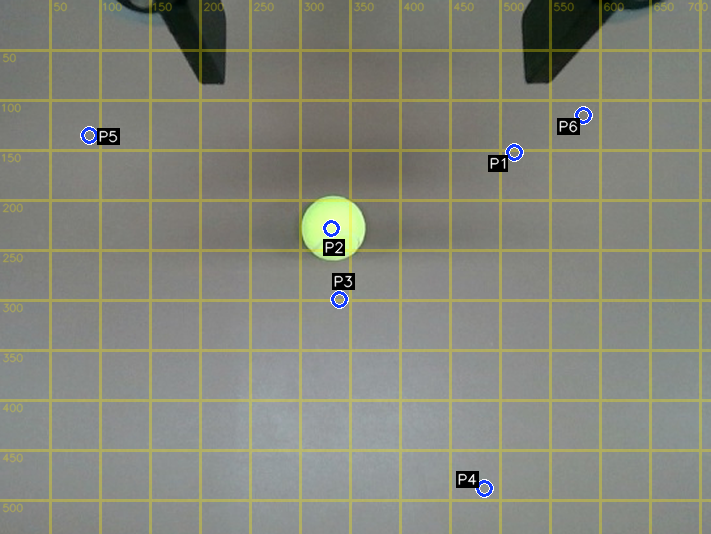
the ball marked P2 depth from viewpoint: 19.2 inches
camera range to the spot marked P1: 22.5 inches
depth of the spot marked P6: 22.9 inches
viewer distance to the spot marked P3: 20.9 inches
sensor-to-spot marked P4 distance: 19.9 inches
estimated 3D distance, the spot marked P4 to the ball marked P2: 11.8 inches
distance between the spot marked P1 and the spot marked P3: 10.1 inches
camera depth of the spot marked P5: 21.5 inches
